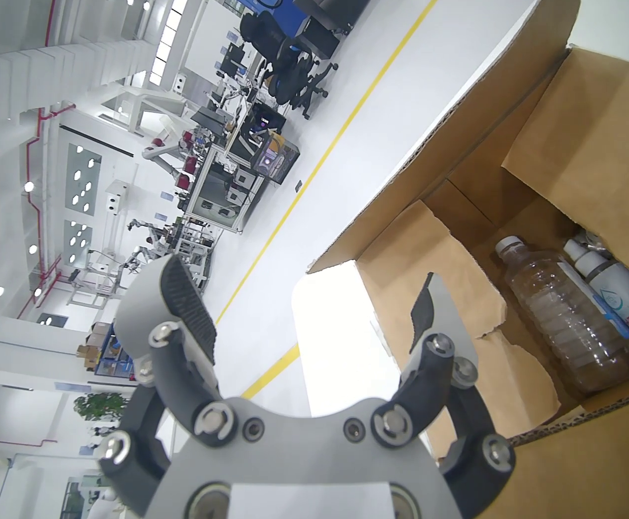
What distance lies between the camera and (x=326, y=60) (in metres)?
3.097

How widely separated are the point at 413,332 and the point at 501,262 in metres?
0.193

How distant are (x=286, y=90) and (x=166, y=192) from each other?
5457 millimetres

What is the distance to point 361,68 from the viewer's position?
7.226ft

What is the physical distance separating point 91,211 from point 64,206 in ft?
2.251

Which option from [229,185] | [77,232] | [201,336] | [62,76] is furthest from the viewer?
[77,232]

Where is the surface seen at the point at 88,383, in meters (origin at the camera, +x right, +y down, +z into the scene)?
(-4.849, 2.669, 4.599)

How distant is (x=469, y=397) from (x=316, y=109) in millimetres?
3259

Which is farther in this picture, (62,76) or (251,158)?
(62,76)

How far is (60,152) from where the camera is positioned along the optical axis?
549.7 centimetres

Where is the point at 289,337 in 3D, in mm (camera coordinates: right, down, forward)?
(-186, 593, 1795)

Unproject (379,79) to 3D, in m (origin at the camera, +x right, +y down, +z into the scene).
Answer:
(0.529, -1.468, 1.901)

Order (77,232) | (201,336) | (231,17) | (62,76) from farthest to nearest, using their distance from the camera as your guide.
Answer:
(77,232) → (231,17) → (62,76) → (201,336)

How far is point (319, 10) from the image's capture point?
8.426 ft

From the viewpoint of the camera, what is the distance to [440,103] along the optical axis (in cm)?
131.6

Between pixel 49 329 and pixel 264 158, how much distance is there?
6.426 meters

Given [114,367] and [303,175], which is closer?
[303,175]

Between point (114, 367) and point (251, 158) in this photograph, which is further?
point (114, 367)

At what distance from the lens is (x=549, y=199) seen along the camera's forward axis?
0.214m

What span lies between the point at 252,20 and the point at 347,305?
10.738ft

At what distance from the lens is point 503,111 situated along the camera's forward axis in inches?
8.63

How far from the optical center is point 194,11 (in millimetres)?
5305

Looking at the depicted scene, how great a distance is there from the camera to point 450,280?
0.220 m
